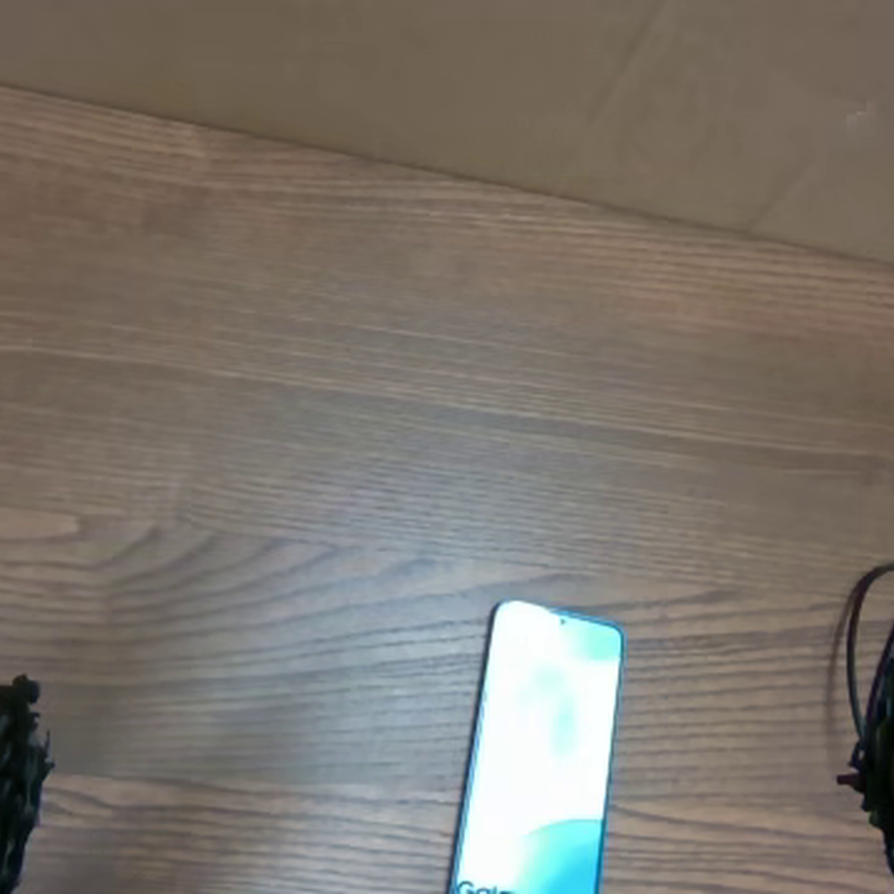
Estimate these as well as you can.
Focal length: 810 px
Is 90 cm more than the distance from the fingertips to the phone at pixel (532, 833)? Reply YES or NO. YES
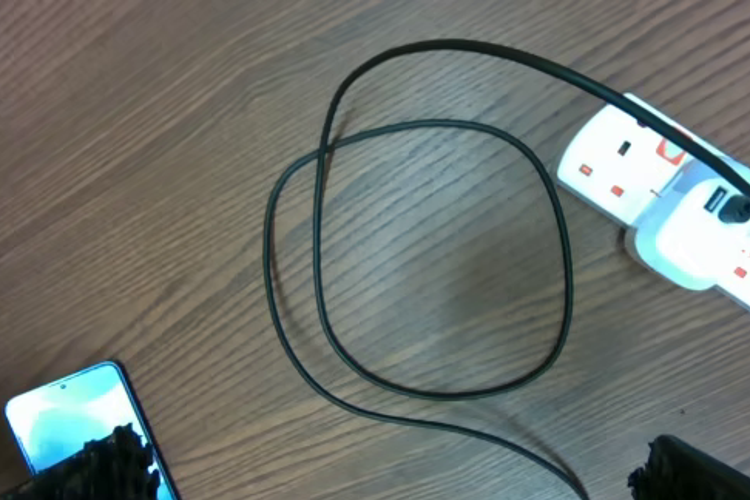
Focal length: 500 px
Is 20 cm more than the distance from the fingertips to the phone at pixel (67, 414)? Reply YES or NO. NO
